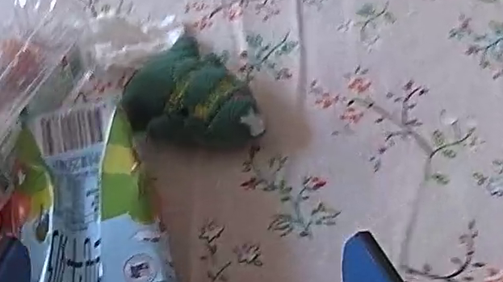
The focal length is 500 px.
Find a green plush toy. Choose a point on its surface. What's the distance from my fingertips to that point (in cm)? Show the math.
Where the fingertips would meet: at (189, 254), depth ≈ 12.9 cm
Green plush toy: at (183, 97), depth ≈ 21.4 cm
Ahead = object depth − fingertip depth = 21.4 − 12.9 = 8.5 cm
Right of the fingertips ≈ -0.2 cm
Down from the fingertips ≈ -4.5 cm
Straight-line distance = √(ahead² + right² + down²) = √(8.5² + (-0.2)² + (-4.5)²) = 9.6 cm
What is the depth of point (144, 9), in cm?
30.6
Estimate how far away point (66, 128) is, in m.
0.192
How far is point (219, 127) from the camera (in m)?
0.208
